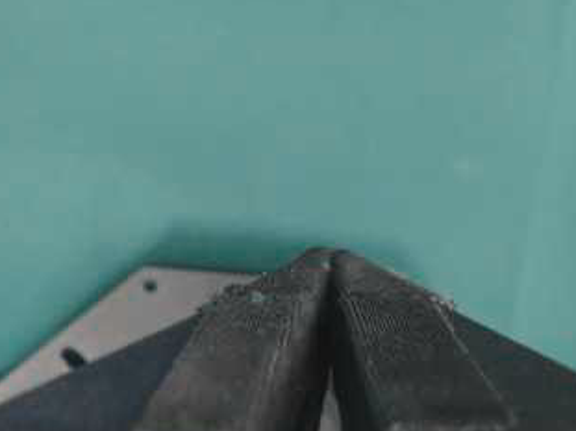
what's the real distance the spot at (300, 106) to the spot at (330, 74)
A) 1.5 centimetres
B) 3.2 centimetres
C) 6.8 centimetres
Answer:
A
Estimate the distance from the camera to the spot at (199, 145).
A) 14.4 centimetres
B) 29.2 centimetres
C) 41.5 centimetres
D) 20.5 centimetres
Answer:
C
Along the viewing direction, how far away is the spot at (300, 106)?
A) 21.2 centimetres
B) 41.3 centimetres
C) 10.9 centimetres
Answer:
B
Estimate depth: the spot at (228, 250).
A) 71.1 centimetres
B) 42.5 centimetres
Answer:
B
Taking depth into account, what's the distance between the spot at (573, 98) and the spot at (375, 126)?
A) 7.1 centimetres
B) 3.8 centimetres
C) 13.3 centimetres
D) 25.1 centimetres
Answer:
A
